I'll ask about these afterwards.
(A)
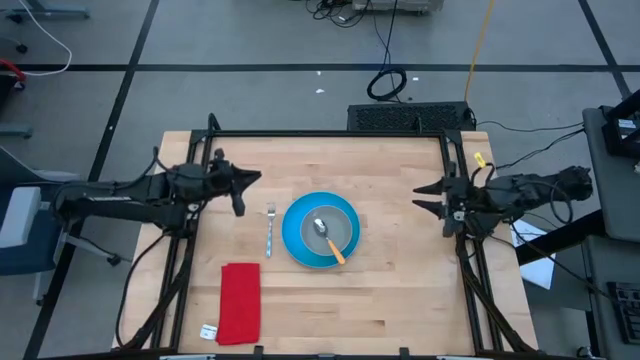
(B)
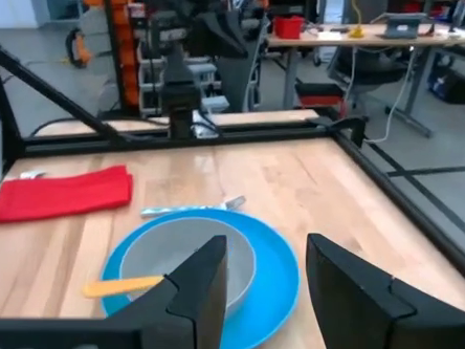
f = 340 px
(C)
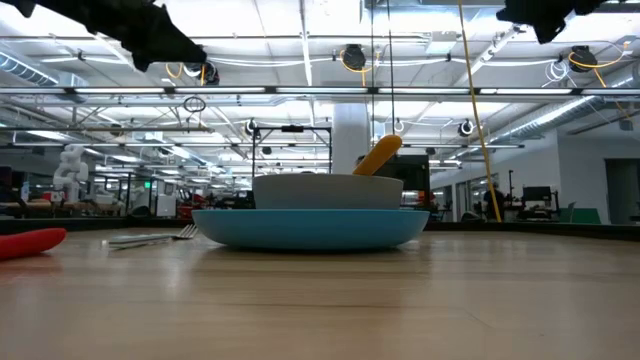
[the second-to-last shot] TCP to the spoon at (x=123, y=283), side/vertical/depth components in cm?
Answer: left by 12.8 cm, down by 16.3 cm, forward by 20.5 cm
